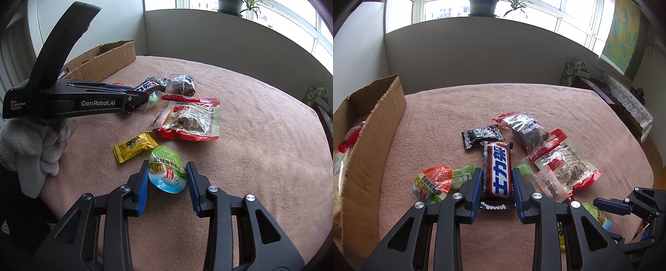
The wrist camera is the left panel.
I'd like to know which is nearer the camera: the round green-lidded snack cup @ 167,172 or the spot at 191,22.
A. the round green-lidded snack cup @ 167,172
B. the spot at 191,22
A
I want to know how far the spot at 85,186 is from the camera.
A. 110 millimetres
B. 58 millimetres
C. 207 millimetres
A
The spot at 79,42 closer than the spot at 254,191?
A. Yes
B. No
B
